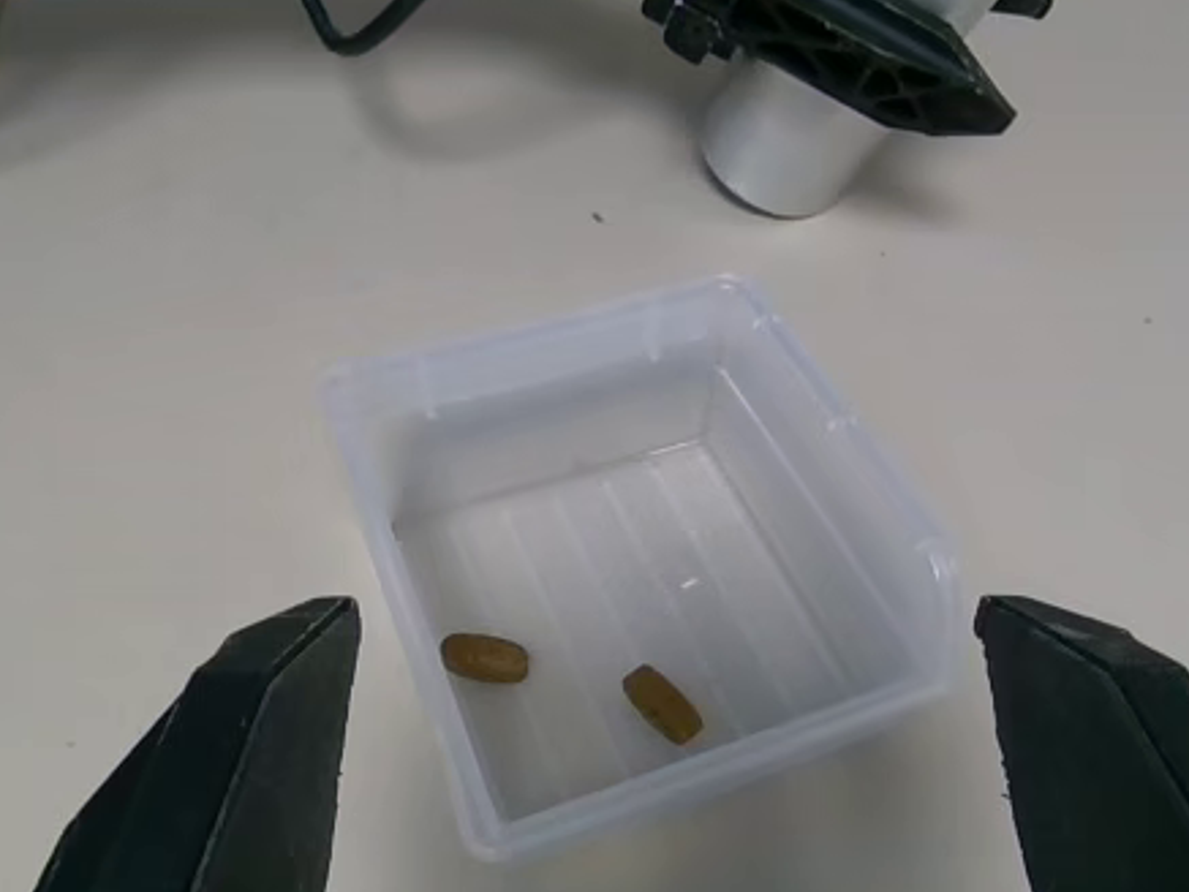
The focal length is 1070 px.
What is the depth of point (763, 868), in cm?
22.0
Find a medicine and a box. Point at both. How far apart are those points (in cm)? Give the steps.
Medicine: pixel (648, 689), depth ≈ 23.5 cm
Box: pixel (627, 485), depth ≈ 28.4 cm
Difference in the image plane ≈ 4.9 cm
Depth difference = 28.4 − 23.5 = 4.9 cm
Distance = √(difference in the image plane² + depth difference²) = √(4.9² + 4.9²) = 6.9 cm
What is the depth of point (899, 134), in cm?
40.5
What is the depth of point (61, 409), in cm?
29.5
